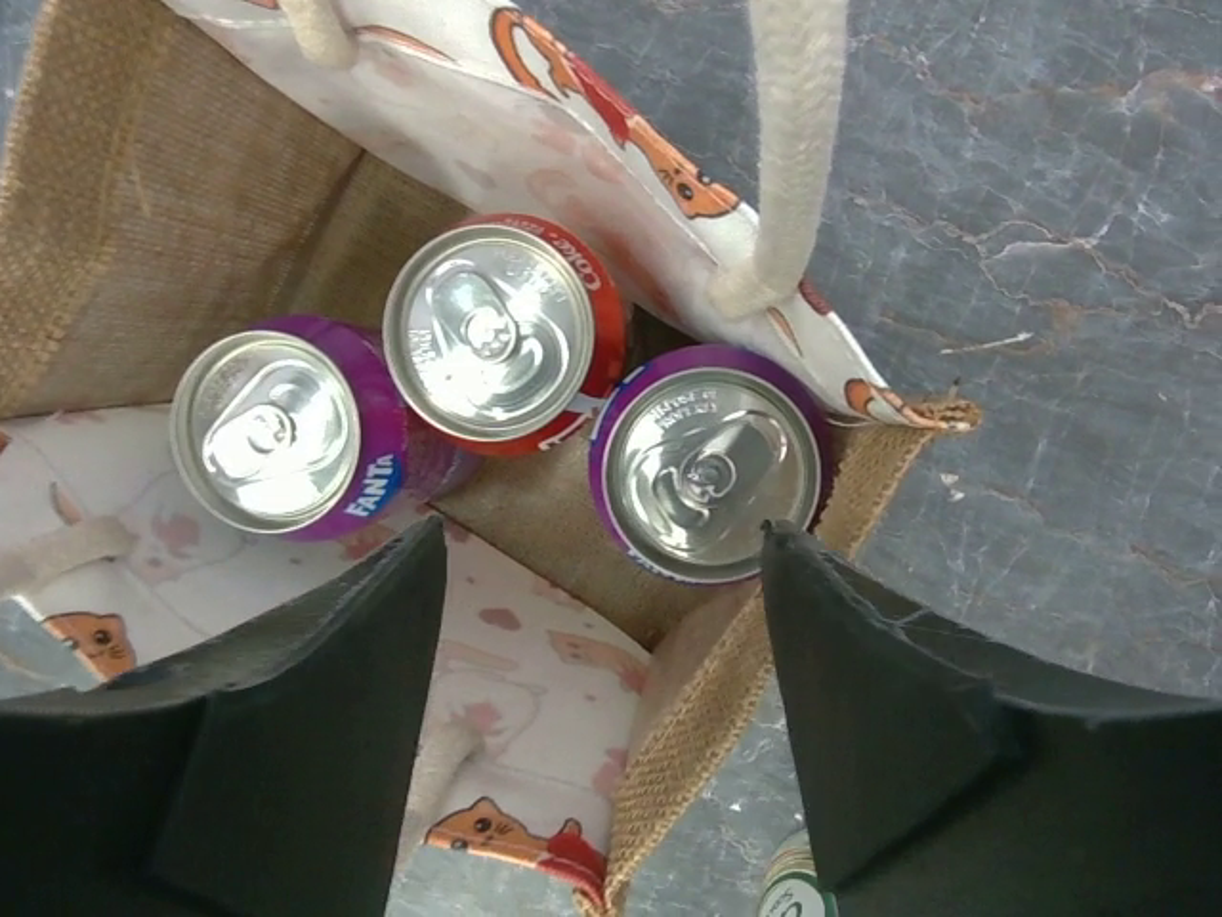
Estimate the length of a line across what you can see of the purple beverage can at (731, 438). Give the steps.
True size ≈ 5.9 cm
Edge pixels: (620, 541), (796, 379)
Size in the image = √((796 − 620)² + (541 − 379)²) = 239 px
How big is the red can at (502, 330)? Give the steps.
True size ≈ 6.1 cm
Edge pixels: (422, 250), (590, 417)
Size in the image = √((590 − 422)² + (417 − 250)²) = 237 px
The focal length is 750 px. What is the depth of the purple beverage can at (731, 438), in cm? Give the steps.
Distance from the camera = focal length × true size ÷ size in the image = 750 × 5.9 ÷ 239 = 18.5 cm
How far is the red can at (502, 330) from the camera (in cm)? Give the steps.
Distance from the camera = focal length × true size ÷ size in the image = 750 × 6.1 ÷ 237 = 19.3 cm
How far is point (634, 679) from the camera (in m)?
0.26
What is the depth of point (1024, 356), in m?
0.28
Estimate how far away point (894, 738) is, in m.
0.08
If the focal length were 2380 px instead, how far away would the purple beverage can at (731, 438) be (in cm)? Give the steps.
Distance from the camera = focal length × true size ÷ size in the image = 2380 × 5.9 ÷ 239 = 58.8 cm
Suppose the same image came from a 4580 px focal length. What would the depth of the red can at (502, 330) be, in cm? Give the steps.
Distance from the camera = focal length × true size ÷ size in the image = 4580 × 6.1 ÷ 237 = 117.9 cm
